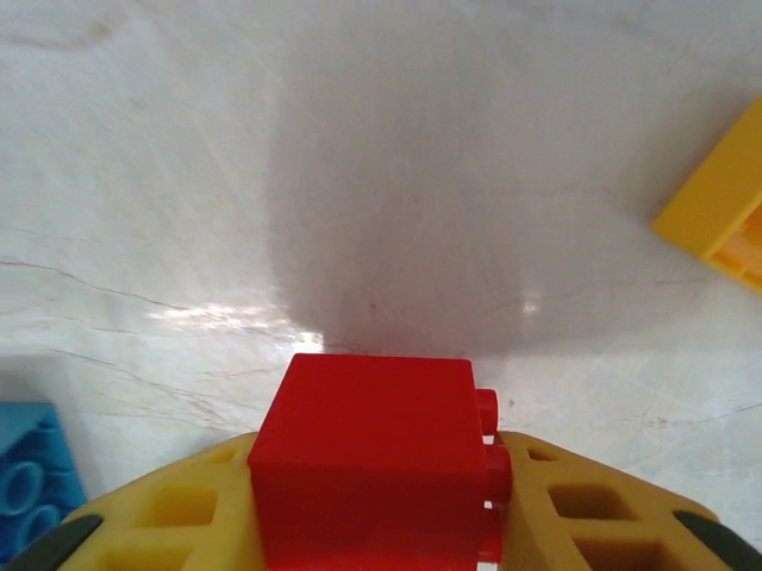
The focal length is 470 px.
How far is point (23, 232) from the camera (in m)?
0.111
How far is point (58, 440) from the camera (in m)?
0.133
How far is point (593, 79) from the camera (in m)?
0.090
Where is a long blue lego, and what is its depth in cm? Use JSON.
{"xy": [41, 488], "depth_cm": 12.8}
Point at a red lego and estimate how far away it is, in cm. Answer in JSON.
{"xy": [376, 472], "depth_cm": 7.2}
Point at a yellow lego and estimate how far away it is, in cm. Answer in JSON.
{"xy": [712, 219], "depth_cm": 8.1}
